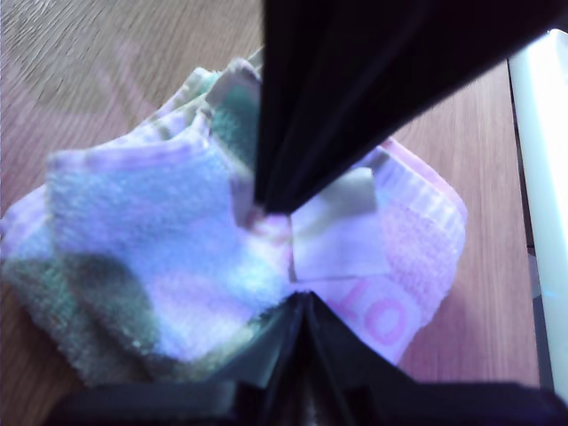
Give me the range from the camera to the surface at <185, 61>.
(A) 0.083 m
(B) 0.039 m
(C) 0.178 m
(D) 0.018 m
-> C
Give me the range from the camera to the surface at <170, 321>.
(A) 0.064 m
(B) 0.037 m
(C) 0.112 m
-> C
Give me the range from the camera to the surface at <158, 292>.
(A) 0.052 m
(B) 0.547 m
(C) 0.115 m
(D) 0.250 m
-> C
